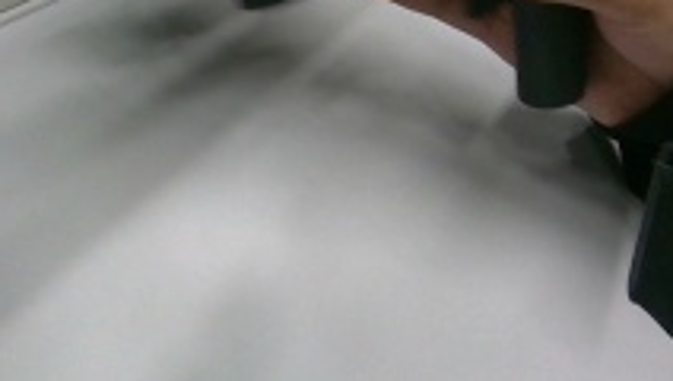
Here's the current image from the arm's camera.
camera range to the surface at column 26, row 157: 19.8 centimeters
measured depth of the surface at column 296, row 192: 24.3 centimeters
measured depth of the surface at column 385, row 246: 24.8 centimeters
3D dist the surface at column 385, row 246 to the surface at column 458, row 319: 3.4 centimeters
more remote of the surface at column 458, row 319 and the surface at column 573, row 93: the surface at column 573, row 93
